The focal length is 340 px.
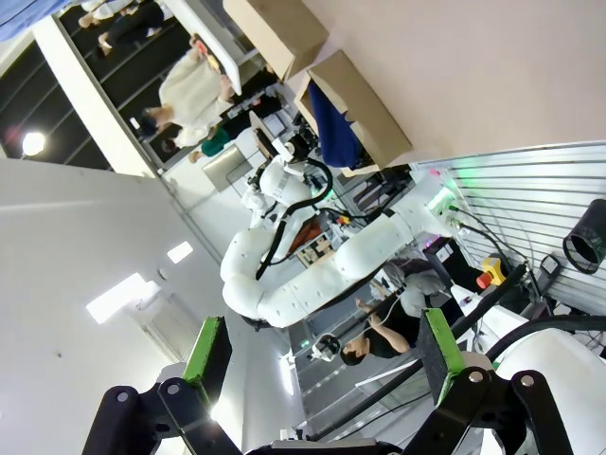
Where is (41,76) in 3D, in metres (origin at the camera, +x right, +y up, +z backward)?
(-4.726, 2.854, -4.463)

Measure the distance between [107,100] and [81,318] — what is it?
458.7 centimetres

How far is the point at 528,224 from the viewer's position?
67.4 cm

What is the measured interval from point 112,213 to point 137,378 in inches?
73.36

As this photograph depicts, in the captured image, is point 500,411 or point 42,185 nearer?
point 500,411

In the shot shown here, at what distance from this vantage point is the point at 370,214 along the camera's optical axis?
2520mm

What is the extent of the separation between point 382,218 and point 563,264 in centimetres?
51.2

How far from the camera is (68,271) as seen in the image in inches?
80.73

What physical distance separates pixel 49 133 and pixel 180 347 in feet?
15.763

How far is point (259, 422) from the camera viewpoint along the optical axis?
3.170 m

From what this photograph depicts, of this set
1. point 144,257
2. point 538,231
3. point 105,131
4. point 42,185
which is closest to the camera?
point 538,231

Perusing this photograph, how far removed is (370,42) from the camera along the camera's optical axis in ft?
1.657

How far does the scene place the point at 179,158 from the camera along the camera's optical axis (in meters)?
5.342

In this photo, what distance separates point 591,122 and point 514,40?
0.375 ft

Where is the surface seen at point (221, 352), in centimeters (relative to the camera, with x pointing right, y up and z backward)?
(-3.2, -4.5, -12.6)

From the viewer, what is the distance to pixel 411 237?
94.3 centimetres

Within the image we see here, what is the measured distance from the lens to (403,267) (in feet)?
9.296

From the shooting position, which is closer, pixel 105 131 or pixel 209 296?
pixel 209 296

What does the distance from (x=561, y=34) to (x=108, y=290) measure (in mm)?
2818

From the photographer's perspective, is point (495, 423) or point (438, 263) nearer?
point (495, 423)

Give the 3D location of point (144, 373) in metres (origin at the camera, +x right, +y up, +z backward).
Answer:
(-1.105, -0.964, -2.098)

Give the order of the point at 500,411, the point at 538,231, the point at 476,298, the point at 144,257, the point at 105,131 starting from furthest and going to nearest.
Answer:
the point at 105,131 → the point at 144,257 → the point at 476,298 → the point at 538,231 → the point at 500,411

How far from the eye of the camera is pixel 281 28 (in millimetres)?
581
